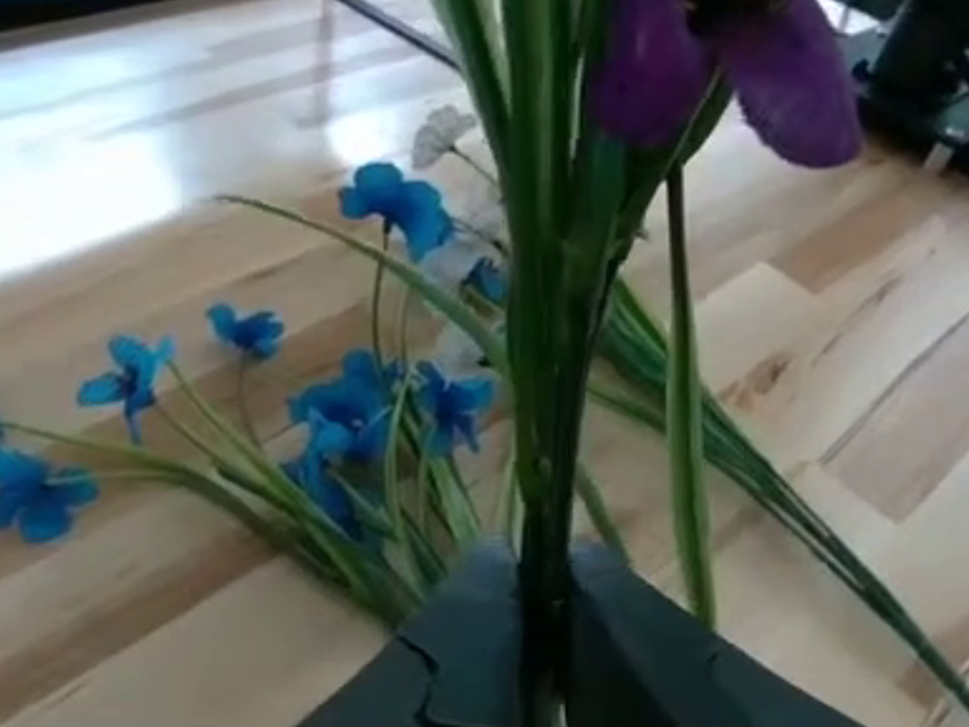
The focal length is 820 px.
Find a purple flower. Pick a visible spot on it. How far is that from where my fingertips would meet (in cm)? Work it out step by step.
Where the fingertips would meet: at (545, 580), depth ≈ 11.0 cm
Purple flower: at (758, 36), depth ≈ 8.3 cm
Forward = object depth - fingertip depth = 8.3 - 11.0 = -2.7 cm
Right of the fingertips ≈ 1.9 cm
Down from the fingertips ≈ -6.0 cm
Straight-line distance = √(forward² + right² + down²) = √((-2.7)² + 1.9² + (-6.0)²) = 6.8 cm
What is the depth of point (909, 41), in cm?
50.8
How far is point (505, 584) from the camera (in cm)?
9.1
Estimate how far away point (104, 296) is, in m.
0.34
